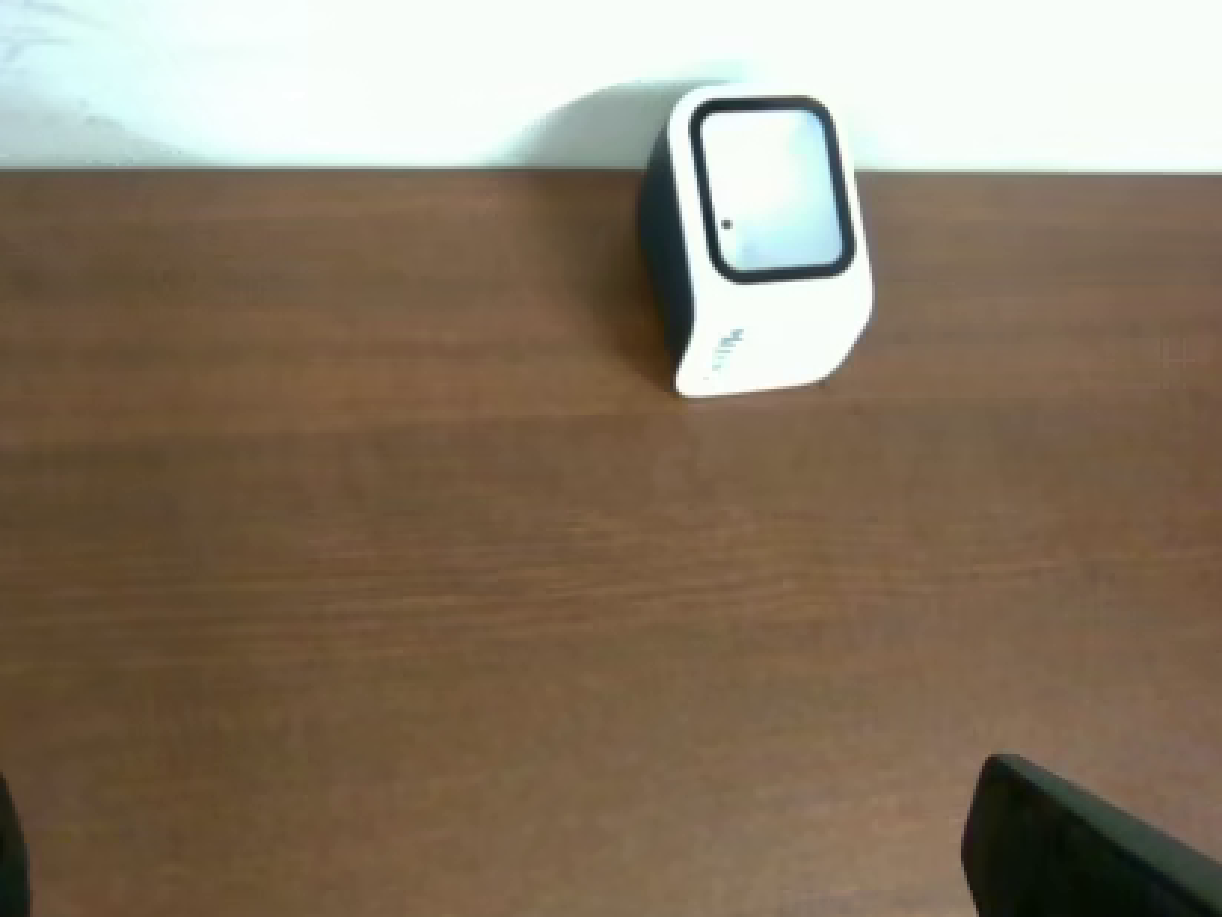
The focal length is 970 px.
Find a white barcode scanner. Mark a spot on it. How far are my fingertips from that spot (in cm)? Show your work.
Where the fingertips would meet: at (494, 819), depth ≈ 9.5 cm
White barcode scanner: at (751, 235), depth ≈ 44.1 cm
Ahead = object depth - fingertip depth = 44.1 - 9.5 = 34.6 cm
Right of the fingertips ≈ 11.4 cm
Down from the fingertips ≈ -14.5 cm
Straight-line distance = sqrt(ahead^2 + right^2 + down^2) = sqrt(34.6^2 + 11.4^2 + (-14.5)^2) = 39.2 cm
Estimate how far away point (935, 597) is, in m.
0.461
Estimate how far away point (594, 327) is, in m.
0.492
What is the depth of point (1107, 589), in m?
0.479
